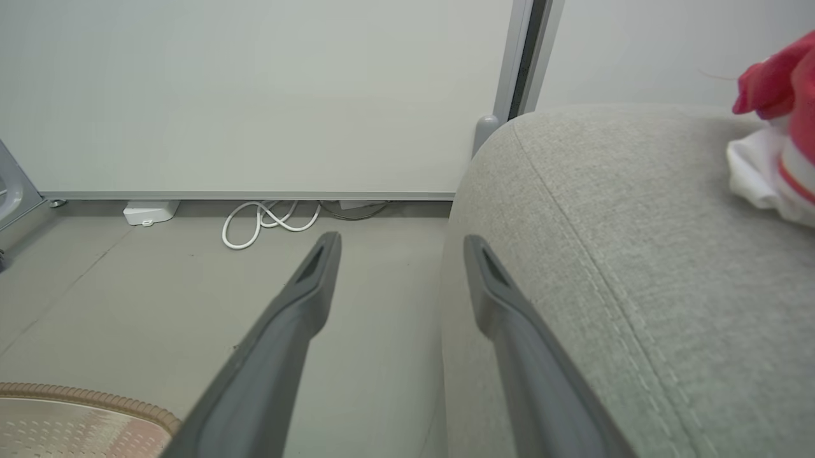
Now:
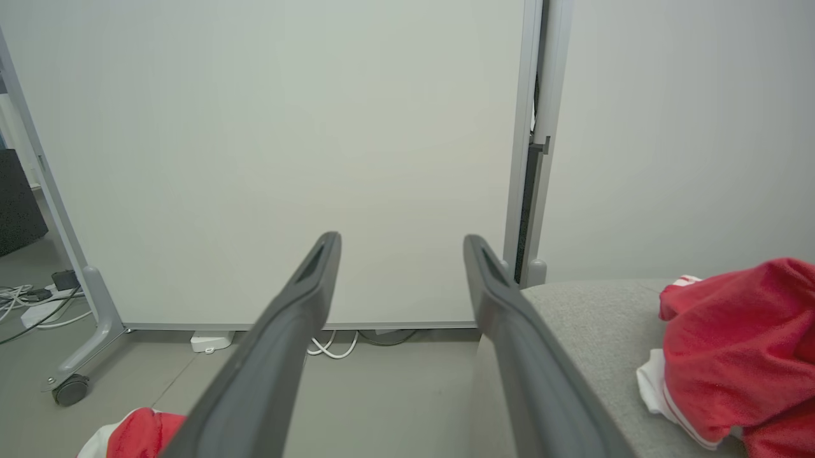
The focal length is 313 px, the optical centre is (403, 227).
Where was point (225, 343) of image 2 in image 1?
[166, 216]
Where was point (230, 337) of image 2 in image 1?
[171, 208]
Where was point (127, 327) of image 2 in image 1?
[46, 197]
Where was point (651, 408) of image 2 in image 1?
[757, 197]
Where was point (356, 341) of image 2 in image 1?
[319, 214]
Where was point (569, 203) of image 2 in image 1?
[585, 38]
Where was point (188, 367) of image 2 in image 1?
[122, 240]
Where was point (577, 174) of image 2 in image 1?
out of view
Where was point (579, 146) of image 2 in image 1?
out of view
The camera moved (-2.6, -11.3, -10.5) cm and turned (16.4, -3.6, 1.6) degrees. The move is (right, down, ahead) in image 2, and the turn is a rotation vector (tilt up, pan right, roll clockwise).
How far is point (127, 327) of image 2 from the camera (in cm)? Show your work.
Match in image 1: (46, 197)
Lens distortion: too large to triangulate
Estimated depth: about 78.6 cm
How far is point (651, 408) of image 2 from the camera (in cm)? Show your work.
Match in image 1: (757, 197)
Lens distortion: too large to triangulate
Estimated depth: about 21.3 cm
